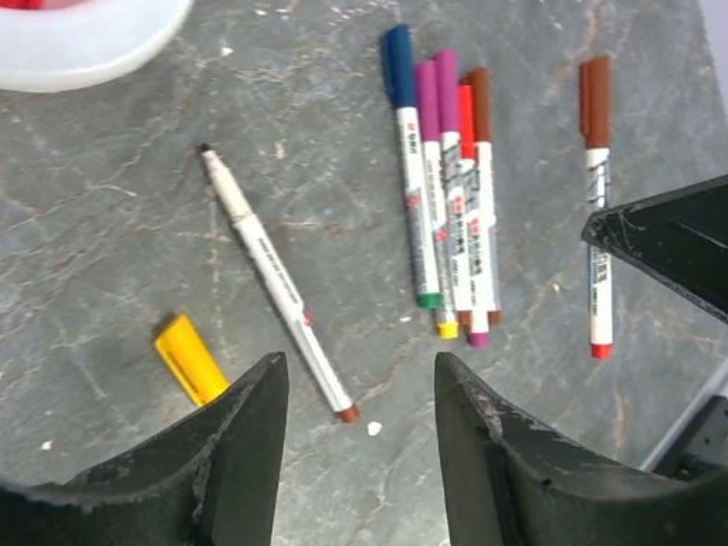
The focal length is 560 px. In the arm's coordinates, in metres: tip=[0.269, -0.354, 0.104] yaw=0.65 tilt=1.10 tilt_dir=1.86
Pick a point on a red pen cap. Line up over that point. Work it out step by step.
Red pen cap: at (467, 122)
Going straight down, the gripper lands at: (233, 359)
Offset right in the image ≈ 0.119 m
Offset up in the image ≈ 0.122 m
Image right, in the arm's axes = (cos(yaw), sin(yaw)) = (cos(0.65), sin(0.65)) = (0.796, 0.605)
Image up, in the arm's axes = (-sin(yaw), cos(yaw)) = (-0.605, 0.796)
Move = offset right · image right + offset up · image up = 0.119 · (0.796, 0.605) + 0.122 · (-0.605, 0.796) = (0.021, 0.169) m
Goal = tip + move = (0.269, -0.354) + (0.021, 0.169) = (0.290, -0.185) m
Length of the move = √(0.021² + 0.169²) = 0.170 m
Lined up to begin with (within 0.02 m)? 0.170 ≥ 0.02, so no
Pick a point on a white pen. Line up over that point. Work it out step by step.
White pen: at (253, 234)
Going straight down, the gripper lands at: (233, 359)
Offset right in the image ≈ 0.003 m
Offset up in the image ≈ 0.050 m
Image right, in the arm's axes = (cos(yaw), sin(yaw)) = (cos(0.65), sin(0.65)) = (0.796, 0.605)
Image up, in the arm's axes = (-sin(yaw), cos(yaw)) = (-0.605, 0.796)
Move = offset right · image right + offset up · image up = 0.003 · (0.796, 0.605) + 0.050 · (-0.605, 0.796) = (-0.028, 0.042) m
Goal = tip + move = (0.269, -0.354) + (-0.028, 0.042) = (0.241, -0.312) m
Length of the move = √((-0.028)² + 0.042²) = 0.050 m
Lined up to begin with (within 0.02 m)? 0.050 ≥ 0.02, so no
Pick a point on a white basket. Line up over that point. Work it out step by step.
White basket: at (85, 37)
Going straight down, the gripper lands at: (233, 359)
Offset right in the image ≈ -0.072 m
Offset up in the image ≈ 0.061 m
Image right, in the arm's axes = (cos(yaw), sin(yaw)) = (cos(0.65), sin(0.65)) = (0.796, 0.605)
Image up, in the arm's axes = (-sin(yaw), cos(yaw)) = (-0.605, 0.796)
Move = offset right · image right + offset up · image up = -0.072 · (0.796, 0.605) + 0.061 · (-0.605, 0.796) = (-0.094, 0.005) m
Goal = tip + move = (0.269, -0.354) + (-0.094, 0.005) = (0.175, -0.349) m
Length of the move = √((-0.094)² + 0.005²) = 0.094 m
Lined up to begin with (within 0.02 m)? 0.094 ≥ 0.02, so no
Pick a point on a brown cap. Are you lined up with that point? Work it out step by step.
Brown cap: at (593, 71)
Going straight down, the gripper lands at: (233, 359)
Offset right in the image ≈ 0.130 m
Offset up in the image ≈ 0.125 m
Image right, in the arm's axes = (cos(yaw), sin(yaw)) = (cos(0.65), sin(0.65)) = (0.796, 0.605)
Image up, in the arm's axes = (-sin(yaw), cos(yaw)) = (-0.605, 0.796)
Move = offset right · image right + offset up · image up = 0.130 · (0.796, 0.605) + 0.125 · (-0.605, 0.796) = (0.028, 0.178) m
Goal = tip + move = (0.269, -0.354) + (0.028, 0.178) = (0.297, -0.176) m
Length of the move = √(0.028² + 0.178²) = 0.180 m
Lined up (within 0.02 m)? 0.180 ≥ 0.02, so no
